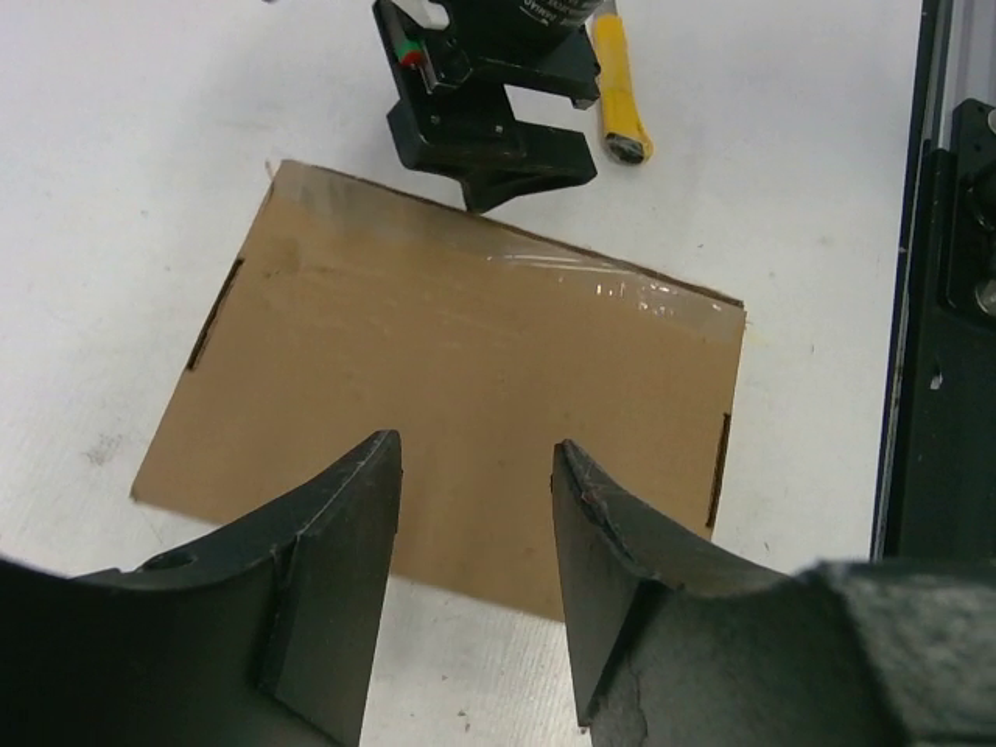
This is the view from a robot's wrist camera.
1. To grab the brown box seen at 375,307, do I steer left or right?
Left.
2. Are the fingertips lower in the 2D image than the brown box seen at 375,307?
Yes.
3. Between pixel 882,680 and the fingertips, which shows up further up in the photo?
The fingertips.
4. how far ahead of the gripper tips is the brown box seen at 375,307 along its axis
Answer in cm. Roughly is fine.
13 cm.
